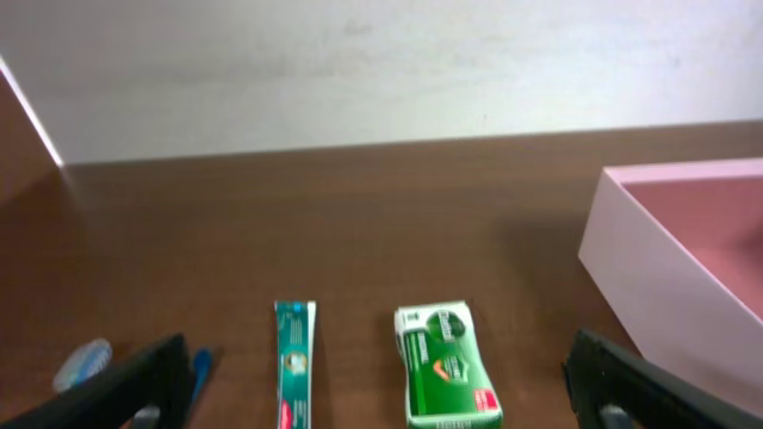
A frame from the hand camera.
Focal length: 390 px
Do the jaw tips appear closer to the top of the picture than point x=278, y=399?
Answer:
yep
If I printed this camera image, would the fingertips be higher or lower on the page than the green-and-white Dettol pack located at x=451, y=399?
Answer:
higher
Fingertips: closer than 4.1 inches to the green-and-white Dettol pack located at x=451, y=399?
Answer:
nope
